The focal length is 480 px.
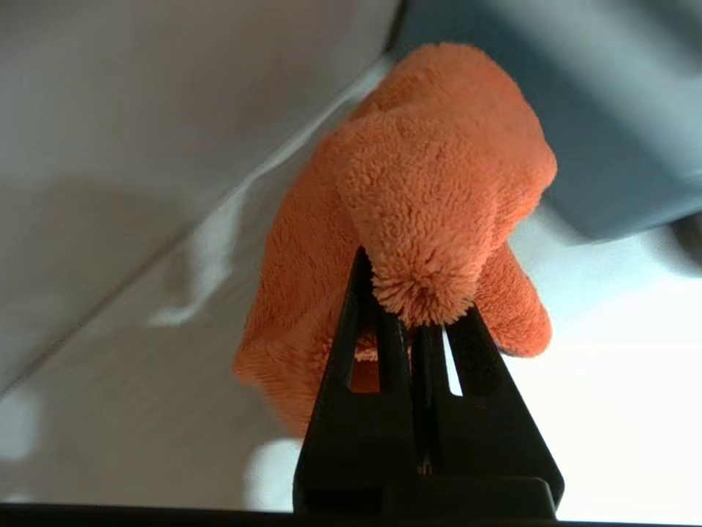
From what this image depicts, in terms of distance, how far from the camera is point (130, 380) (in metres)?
0.225

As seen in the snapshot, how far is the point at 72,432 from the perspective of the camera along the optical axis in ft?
0.707

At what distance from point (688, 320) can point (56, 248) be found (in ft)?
1.079

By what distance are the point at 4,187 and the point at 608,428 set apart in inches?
11.39

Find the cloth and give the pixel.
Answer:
(416, 212)

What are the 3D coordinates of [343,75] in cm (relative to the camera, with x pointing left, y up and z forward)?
(0.4, 10.2, 25.7)

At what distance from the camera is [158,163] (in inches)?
6.83

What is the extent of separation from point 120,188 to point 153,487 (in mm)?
139

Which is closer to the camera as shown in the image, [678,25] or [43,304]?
[43,304]

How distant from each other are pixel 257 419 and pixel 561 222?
199 millimetres

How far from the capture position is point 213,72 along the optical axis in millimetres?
158

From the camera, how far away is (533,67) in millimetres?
208

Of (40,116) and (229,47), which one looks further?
(229,47)

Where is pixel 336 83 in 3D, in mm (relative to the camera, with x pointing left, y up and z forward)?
(8, 98, 261)

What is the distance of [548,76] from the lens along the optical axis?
0.206m

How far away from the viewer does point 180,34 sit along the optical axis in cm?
13.2

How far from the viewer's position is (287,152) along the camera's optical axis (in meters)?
0.267

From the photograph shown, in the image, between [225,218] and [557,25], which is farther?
[225,218]
